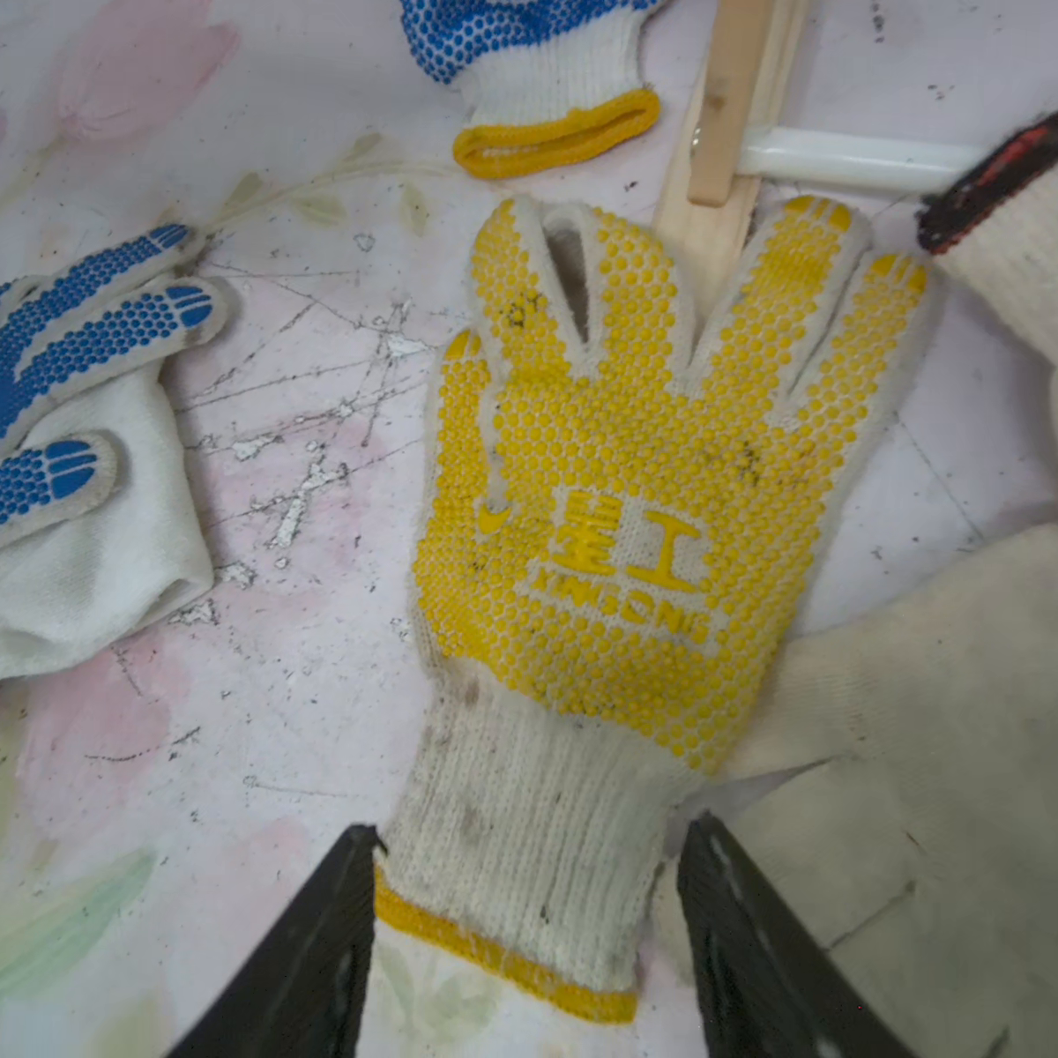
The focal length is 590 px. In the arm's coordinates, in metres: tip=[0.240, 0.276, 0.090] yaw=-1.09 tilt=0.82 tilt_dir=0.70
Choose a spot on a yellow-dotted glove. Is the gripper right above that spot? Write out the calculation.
Yellow-dotted glove: pixel (610, 513)
Spot straight below the gripper: (583, 811)
Gap right in the picture ≈ 0.011 m
Gap up in the picture ≈ 0.070 m
Picture right, in the arm's axes = (cos(yaw), sin(yaw)) = (cos(-1.09), sin(-1.09)) = (0.462, -0.887)
Picture up, in the arm's axes = (-sin(yaw), cos(yaw)) = (0.887, 0.462)
Move = gap right · picture right + gap up · picture up = 0.011 · (0.462, -0.887) + 0.070 · (0.887, 0.462) = (0.067, 0.023) m
Goal = tip + move = (0.240, 0.276) + (0.067, 0.023) = (0.307, 0.299) m
Length of the move = √(0.067² + 0.023²) = 0.071 m
Lined up (within 0.02 m)? 0.071 ≥ 0.02, so no
